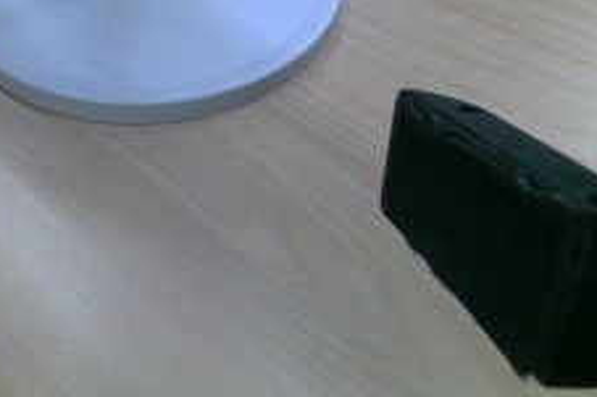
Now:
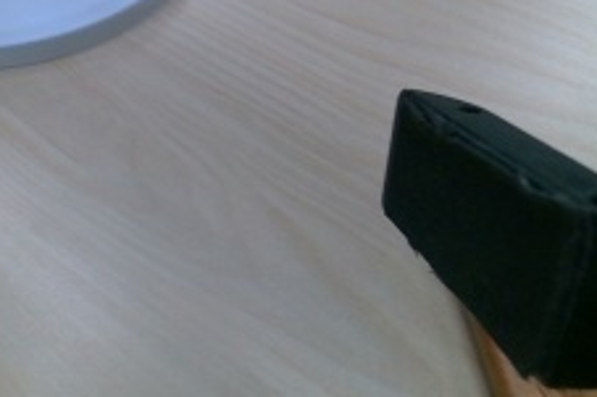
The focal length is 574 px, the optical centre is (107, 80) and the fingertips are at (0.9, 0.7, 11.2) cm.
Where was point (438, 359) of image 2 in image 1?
out of view
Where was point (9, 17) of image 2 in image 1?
[152, 73]
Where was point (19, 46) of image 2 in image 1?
[162, 103]
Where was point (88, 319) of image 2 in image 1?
out of view
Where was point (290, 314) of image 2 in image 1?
out of view
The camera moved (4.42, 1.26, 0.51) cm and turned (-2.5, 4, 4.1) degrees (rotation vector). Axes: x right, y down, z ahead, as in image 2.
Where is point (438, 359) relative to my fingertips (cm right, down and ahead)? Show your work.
In image 1: out of view, so can't triangulate
Estimated depth ≈ 15.9 cm
Right of the camera = (x - centre x) * depth / focal length = (438 - 107) * 15.9 / 574 = 9.2 cm
Down from the camera = (y - centre y) * depth / focal length = (359 - 80) * 15.9 / 574 = 7.7 cm
Offset = (right, down, depth) - fingertips = (9.2, 7.7, 15.9) - (0.9, 0.7, 11.2) = (8.3, 7.0, 4.7) cm
If I closed now, would that point be between the fingertips? no
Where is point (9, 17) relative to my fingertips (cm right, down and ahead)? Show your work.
In image 1: (152, 73)
Lens distortion: small
Without the rotation = (152, 73) rotated by (2.5, -4, -4.1) degrees = (110, 46)
Shift in x = 110 - 9 = 101 px
Pixels from centre = 110 - 107 = 3 px
Depth = (focal length * move right - pixels from centre * move ahead) / shift = (574 * 4.42 - 3 * 0.51) / 101 = (2537.08 - 1.53) / 101 = 2535.55 / 101 = 25.1 cm
Right of the camera = (x - centre x) * depth / focal length = (9 - 107) * 25.1 / 574 = -4.3 cm
Down from the camera = (y - centre y) * depth / focal length = (17 - 80) * 25.1 / 574 = -2.8 cm
Offset = (right, down, depth) - fingertips = (-4.3, -2.8, 25.1) - (0.9, 0.7, 11.2) = (-5.2, -3.5, 13.9) cm
If I closed now, would that point be between the fingertips? no
